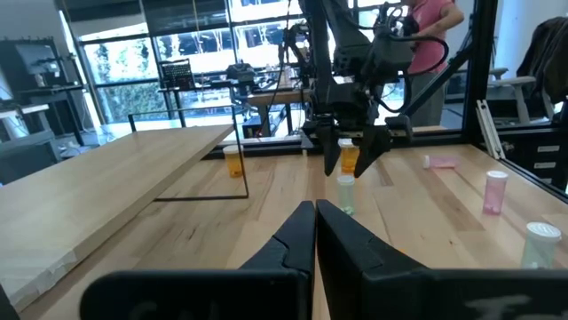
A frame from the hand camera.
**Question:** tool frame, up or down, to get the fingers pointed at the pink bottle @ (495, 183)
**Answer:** Down.

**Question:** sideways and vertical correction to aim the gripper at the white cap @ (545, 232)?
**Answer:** Right 24.8 cm, down 10.8 cm.

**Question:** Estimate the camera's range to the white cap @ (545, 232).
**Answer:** Approximately 28.5 cm.

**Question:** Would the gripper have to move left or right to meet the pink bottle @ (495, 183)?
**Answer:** Right.

